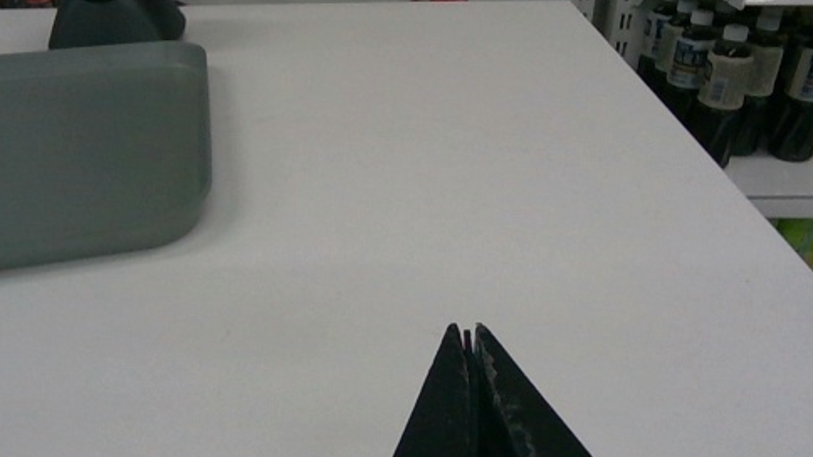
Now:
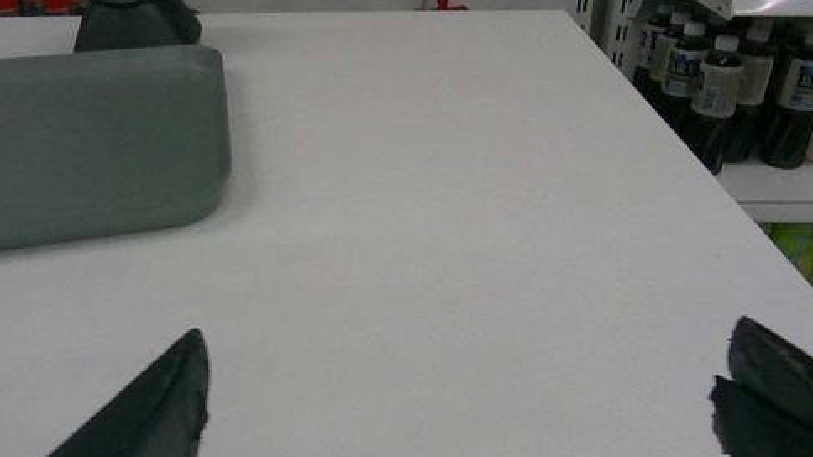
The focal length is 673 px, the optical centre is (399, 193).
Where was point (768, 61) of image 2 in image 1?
[778, 51]
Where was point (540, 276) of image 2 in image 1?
[553, 305]
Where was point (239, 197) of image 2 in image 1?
[222, 212]
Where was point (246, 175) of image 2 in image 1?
[230, 187]
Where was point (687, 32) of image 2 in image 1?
[694, 21]
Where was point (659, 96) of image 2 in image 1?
[665, 88]
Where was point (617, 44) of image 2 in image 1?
[620, 32]
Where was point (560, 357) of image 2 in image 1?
[579, 403]
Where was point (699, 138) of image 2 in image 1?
[706, 131]
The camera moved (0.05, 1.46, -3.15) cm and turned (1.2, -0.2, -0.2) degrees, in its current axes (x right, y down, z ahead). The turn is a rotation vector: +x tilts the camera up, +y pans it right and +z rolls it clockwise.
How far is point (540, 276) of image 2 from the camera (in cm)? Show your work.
Same point in image 1: (553, 305)
Lens distortion: small
Without the rotation = (553, 305) rotated by (-1.2, 0.2, 0.2) degrees = (556, 320)
Parallax in y = 320 - 276 = 44 px
Pixels from centre = 320 - 193 = 127 px
Depth = (focal length * move down - pixels from centre * move ahead) / parallax = (673 * 1.46 - 127 * (-3.15)) / 44 = (982.58 - (-400.05)) / 44 = 1382.63 / 44 = 31.4 cm
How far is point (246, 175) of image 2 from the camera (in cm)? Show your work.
Same point in image 1: (230, 187)
Lens distortion: small
Without the rotation = (230, 187) rotated by (-1.2, 0.2, 0.2) degrees = (232, 201)
Parallax in y = 201 - 175 = 26 px
Pixels from centre = 201 - 193 = 8 px
Depth = (focal length * move down - pixels from centre * move ahead) / parallax = (673 * 1.46 - 8 * (-3.15)) / 26 = (982.58 - (-25.2)) / 26 = 1007.78 / 26 = 38.8 cm
